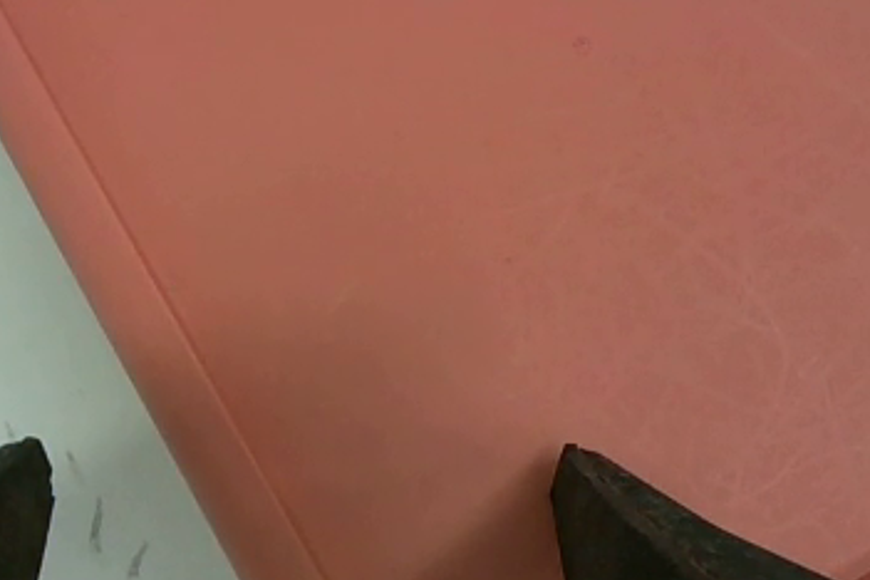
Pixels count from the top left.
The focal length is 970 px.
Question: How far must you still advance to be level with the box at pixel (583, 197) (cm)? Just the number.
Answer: 3.6

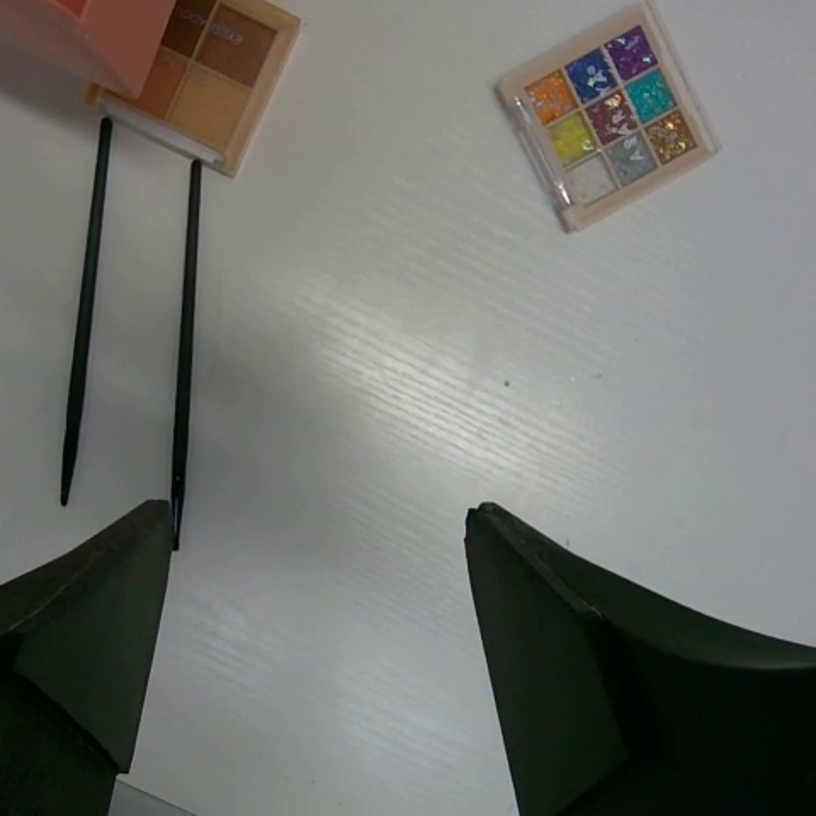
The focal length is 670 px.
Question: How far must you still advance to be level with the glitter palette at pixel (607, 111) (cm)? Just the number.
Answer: 19.8

